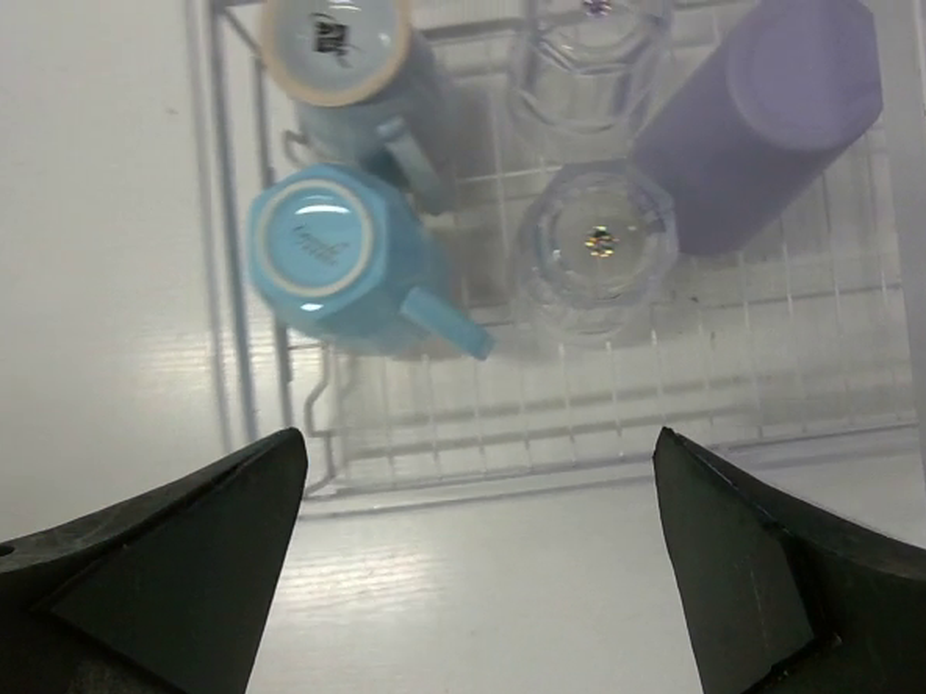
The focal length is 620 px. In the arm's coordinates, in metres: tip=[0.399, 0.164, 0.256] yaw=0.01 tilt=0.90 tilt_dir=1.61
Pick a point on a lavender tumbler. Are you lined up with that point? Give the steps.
Lavender tumbler: pixel (762, 125)
Where the gripper would land if lowered straight down: (512, 411)
Offset right in the picture ≈ 0.097 m
Offset up in the picture ≈ 0.110 m
Picture right, in the arm's axes = (cos(yaw), sin(yaw)) = (cos(0.01), sin(0.01)) = (1.000, 0.010)
Picture up, in the arm's axes = (-sin(yaw), cos(yaw)) = (-0.010, 1.000)
Move = offset right * picture right + offset up * picture up = 0.097 * (1.000, 0.010) + 0.110 * (-0.010, 1.000) = (0.096, 0.111) m
Target = tip + move = (0.399, 0.164) + (0.096, 0.111) = (0.495, 0.275) m
Distance to move = sqrt(0.096^2 + 0.111^2) = 0.147 m
Lined up (within 0.02 m)? 0.147 >= 0.02, so no
